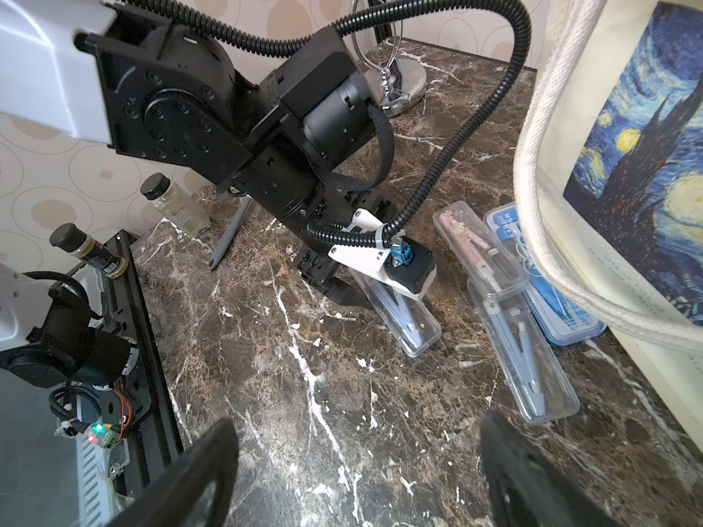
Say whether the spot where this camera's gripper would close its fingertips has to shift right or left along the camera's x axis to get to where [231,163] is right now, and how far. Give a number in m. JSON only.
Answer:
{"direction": "left", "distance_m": 0.081}

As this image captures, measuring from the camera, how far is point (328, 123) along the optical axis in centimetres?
20.0

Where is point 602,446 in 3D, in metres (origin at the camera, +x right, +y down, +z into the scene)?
(0.201, 0.137, 0.232)

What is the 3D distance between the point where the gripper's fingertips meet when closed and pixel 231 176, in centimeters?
17.4

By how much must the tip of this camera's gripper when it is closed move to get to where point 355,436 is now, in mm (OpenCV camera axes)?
(1, 111, 199)

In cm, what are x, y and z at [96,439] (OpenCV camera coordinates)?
(-30.7, 19.8, 36.3)

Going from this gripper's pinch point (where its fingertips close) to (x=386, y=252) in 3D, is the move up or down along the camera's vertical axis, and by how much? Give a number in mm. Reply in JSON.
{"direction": "up", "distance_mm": 59}

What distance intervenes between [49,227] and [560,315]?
81.2 centimetres

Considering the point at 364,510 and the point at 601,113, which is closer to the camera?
the point at 601,113

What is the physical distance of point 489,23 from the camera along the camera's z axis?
0.516m

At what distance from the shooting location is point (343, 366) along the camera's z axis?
33.3cm

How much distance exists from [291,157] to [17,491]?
544 millimetres

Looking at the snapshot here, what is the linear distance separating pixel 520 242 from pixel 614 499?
0.702 feet

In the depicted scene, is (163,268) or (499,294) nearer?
(499,294)

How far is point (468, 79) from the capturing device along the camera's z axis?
0.509 meters

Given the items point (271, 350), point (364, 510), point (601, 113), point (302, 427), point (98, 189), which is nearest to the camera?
point (601, 113)

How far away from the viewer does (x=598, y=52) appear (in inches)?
7.50

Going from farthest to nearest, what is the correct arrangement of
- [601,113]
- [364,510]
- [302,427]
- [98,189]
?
[98,189], [302,427], [364,510], [601,113]

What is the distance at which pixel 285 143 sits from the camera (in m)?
0.219

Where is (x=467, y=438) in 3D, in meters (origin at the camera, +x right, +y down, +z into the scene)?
(0.105, 0.147, 0.263)

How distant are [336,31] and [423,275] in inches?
6.51

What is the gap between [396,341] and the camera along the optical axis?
1.068ft

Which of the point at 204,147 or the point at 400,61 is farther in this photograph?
the point at 400,61

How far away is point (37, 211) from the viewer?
0.533 metres

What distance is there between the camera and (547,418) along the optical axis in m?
0.243

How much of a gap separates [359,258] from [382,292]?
8.9 cm

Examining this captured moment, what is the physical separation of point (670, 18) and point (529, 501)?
0.229 m
